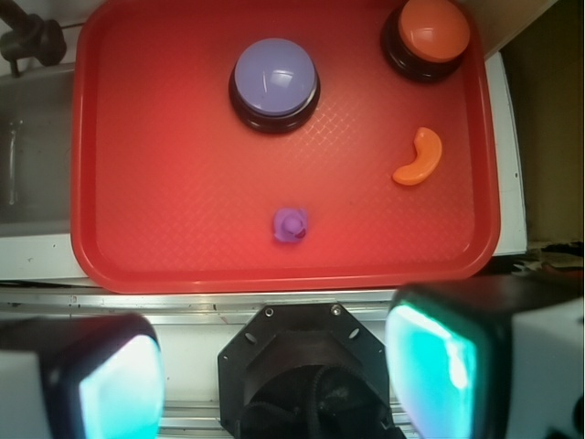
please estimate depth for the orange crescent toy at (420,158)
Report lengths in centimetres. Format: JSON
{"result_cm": 28.1}

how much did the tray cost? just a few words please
can't tell from the photo

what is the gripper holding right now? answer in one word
nothing

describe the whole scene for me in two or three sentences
a red tray sits on a surface beside a grey sink, seen from above. on it are two dome-shaped buttons with dark bases, one lavender and one orange, along with a curved orange piece and a little purple object. the gripper's two fingers, glowing teal, show at the bottom of the view.

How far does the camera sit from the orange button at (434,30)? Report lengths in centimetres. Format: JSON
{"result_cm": 26.3}

